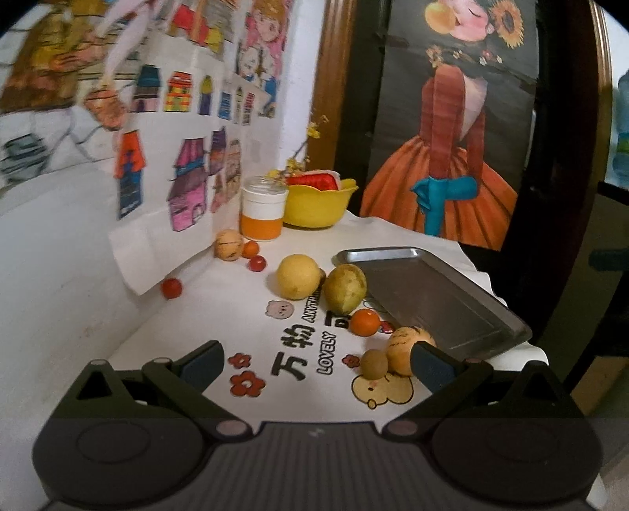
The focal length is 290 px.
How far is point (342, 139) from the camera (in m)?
0.90
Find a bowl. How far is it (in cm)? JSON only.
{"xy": [315, 206], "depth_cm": 57.8}
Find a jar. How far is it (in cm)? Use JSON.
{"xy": [262, 210], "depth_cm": 50.4}
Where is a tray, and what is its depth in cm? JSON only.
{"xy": [433, 299], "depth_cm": 42.0}
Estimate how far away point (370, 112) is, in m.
0.85
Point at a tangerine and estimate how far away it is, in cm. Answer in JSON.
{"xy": [365, 322], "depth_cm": 31.7}
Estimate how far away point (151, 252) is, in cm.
27.0
